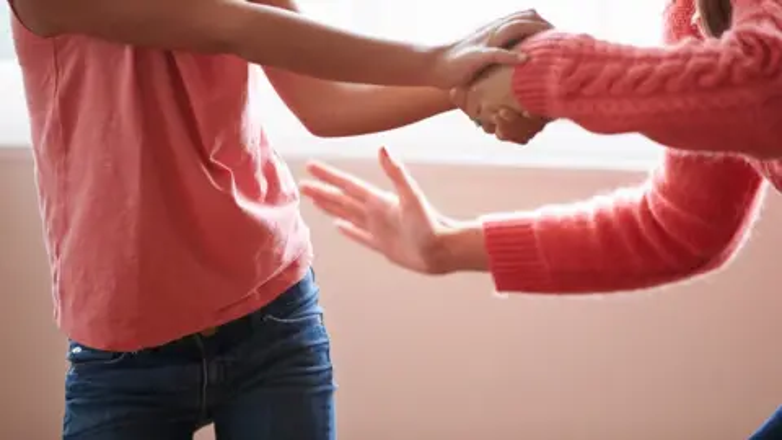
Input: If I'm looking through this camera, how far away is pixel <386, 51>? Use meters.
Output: 1.80
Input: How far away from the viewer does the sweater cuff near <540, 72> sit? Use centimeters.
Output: 170
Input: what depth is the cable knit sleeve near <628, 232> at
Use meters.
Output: 1.93
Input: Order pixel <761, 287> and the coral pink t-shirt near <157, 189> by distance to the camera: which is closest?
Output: coral pink t-shirt near <157, 189>
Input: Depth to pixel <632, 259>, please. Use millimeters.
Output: 1922
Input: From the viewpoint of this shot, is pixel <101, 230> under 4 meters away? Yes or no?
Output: yes
